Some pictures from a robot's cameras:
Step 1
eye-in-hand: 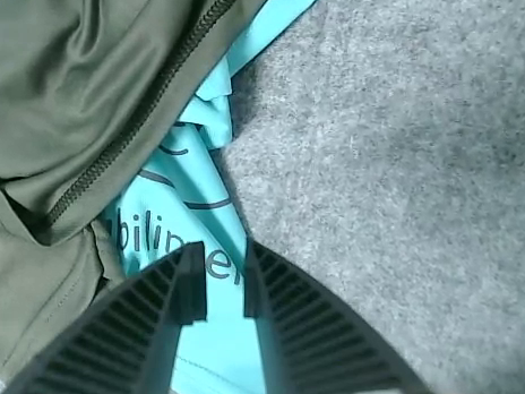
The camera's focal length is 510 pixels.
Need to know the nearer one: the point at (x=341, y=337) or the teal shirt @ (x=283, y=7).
The point at (x=341, y=337).
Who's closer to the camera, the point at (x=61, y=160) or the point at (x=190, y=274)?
The point at (x=190, y=274).
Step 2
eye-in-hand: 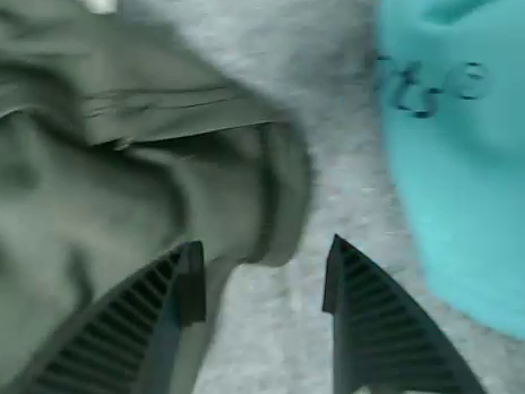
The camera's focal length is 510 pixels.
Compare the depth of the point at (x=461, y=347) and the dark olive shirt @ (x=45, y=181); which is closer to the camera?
The dark olive shirt @ (x=45, y=181).
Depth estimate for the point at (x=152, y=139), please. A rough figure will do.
19 cm.
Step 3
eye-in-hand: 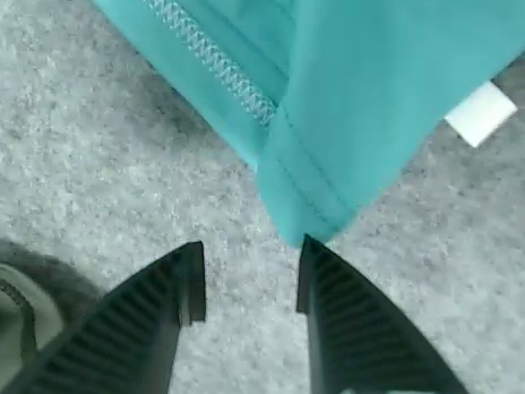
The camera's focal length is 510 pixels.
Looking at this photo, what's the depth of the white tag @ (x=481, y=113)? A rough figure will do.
14 cm.
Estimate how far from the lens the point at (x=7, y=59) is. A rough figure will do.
15 cm.
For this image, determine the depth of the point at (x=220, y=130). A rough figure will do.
15 cm.
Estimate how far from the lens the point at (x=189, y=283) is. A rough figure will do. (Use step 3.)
12 cm.
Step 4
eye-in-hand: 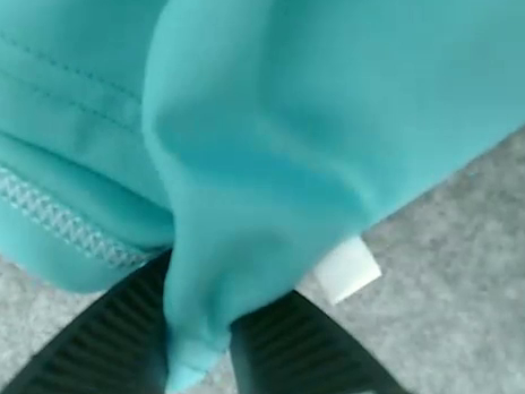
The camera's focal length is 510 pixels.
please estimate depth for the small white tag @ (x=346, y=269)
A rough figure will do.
12 cm.
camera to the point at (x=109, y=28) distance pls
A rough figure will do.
10 cm.
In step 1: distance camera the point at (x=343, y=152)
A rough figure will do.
23 cm.
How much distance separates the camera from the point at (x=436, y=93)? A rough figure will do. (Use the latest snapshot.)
11 cm.
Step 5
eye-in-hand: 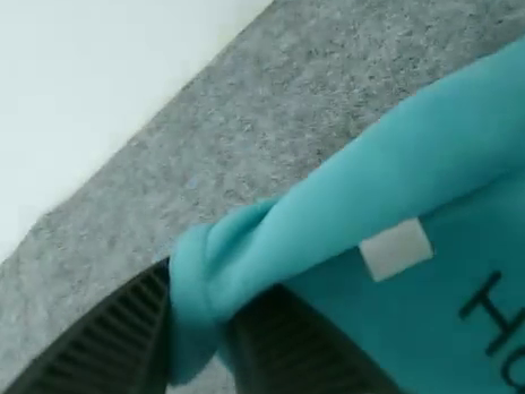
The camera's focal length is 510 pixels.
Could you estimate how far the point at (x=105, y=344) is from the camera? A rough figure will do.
9 cm.
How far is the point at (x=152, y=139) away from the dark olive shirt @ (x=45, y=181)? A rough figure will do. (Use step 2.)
4 cm.
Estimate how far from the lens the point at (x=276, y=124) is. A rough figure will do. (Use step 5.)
27 cm.
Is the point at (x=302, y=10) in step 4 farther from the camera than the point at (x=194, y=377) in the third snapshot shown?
Nope.
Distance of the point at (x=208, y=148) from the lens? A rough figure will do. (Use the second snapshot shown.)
19 cm.
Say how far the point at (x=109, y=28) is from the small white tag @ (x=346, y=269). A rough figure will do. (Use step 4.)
8 cm.
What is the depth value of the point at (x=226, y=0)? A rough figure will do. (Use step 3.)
14 cm.
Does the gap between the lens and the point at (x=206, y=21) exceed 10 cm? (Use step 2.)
Yep.
